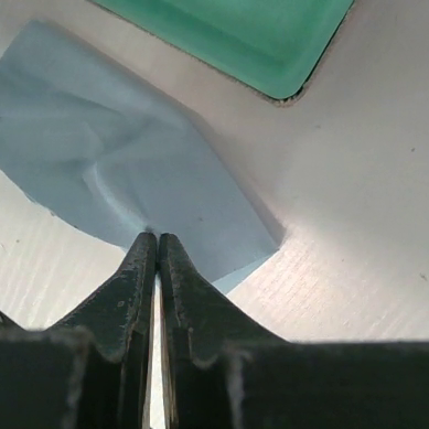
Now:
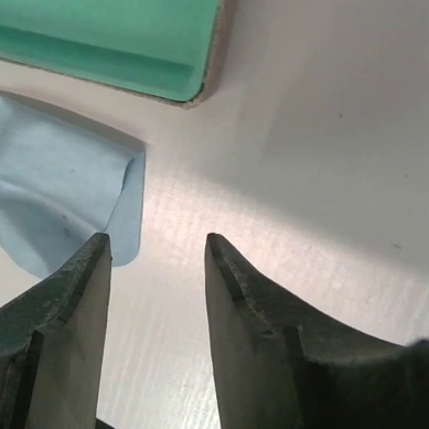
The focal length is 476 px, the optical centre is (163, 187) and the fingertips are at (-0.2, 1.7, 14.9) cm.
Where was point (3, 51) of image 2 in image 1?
out of view
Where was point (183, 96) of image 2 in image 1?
[277, 93]
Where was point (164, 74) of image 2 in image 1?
[258, 65]
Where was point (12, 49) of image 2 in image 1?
out of view
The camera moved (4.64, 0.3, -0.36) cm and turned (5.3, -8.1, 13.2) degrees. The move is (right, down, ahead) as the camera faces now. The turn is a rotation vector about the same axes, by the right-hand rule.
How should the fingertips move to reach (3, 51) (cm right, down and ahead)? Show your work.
In image 1: out of view, so can't triangulate
Depth by eye ≈ 18.5 cm
Right of the camera = (x − centre x) × depth / focal length = (3 − 163) × 18.5 / 476 = -6.2 cm
Down from the camera = (y − centre y) × depth / focal length = (51 − 187) × 18.5 / 476 = -5.3 cm
From the fingertips = (right, down, depth) − fingertips = (-6.2, -5.3, 18.5) − (-0.2, 1.7, 14.9) = (-6.0, -7.0, 3.6) cm
Is that point where the fingertips would close? no
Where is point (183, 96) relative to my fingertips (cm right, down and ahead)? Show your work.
In image 1: (277, 93)
Lens distortion: small
Without the rotation = (277, 93) rotated by (-5.3, 8.1, -13.2) degrees = (327, 103)
Disparity in x = 327 − 183 = 144 px
Pixels from centre = 327 − 163 = 164 px
Depth = (focal length × move right − pixels from centre × move ahead) / disparity = (476 × 4.64 − 164 × (-0.36)) / 144 = (2208.64 − (-59.04)) / 144 = 2267.68 / 144 = 15.7 cm
Right of the camera = (x − centre x) × depth / focal length = (183 − 163) × 15.7 / 476 = 0.7 cm
Down from the camera = (y − centre y) × depth / focal length = (96 − 187) × 15.7 / 476 = -3.0 cm
From the fingertips = (right, down, depth) − fingertips = (0.7, -3.0, 15.7) − (-0.2, 1.7, 14.9) = (0.9, -4.7, 0.8) cm
Is that point where the fingertips would close? no
